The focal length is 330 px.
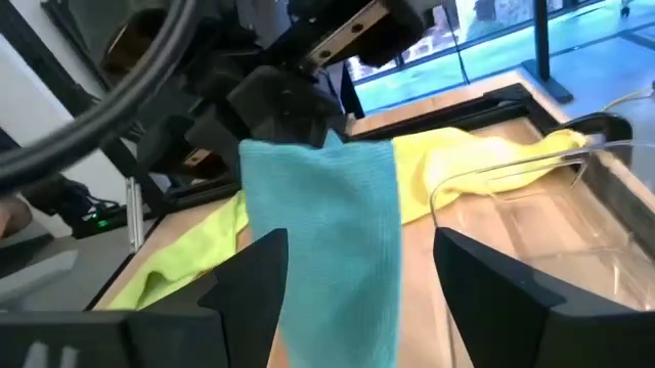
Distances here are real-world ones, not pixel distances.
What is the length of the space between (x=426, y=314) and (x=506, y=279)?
0.902 feet

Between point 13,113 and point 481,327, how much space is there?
11.435 feet

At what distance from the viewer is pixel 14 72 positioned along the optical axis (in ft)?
7.864

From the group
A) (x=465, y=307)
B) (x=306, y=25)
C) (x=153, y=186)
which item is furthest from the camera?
(x=153, y=186)

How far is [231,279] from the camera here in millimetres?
71

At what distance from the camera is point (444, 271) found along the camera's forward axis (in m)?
0.097

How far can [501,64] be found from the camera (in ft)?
8.657

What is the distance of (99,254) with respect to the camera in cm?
69.0

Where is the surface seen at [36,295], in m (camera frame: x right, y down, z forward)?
(-0.581, 0.219, 0.646)

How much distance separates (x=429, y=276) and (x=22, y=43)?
0.712 meters

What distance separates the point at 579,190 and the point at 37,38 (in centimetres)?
83.0

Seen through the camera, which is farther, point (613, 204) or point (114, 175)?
point (114, 175)

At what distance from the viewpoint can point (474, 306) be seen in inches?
3.20

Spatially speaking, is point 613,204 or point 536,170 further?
point 536,170

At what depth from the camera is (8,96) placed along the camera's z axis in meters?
2.444

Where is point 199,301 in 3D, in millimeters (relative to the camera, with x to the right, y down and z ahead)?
(-25, 22, 61)

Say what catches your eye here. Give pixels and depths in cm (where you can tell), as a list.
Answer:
- yellow towel [460, 168]: 45.2 cm
- hanging teal towel [334, 235]

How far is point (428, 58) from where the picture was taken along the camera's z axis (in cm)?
331.3
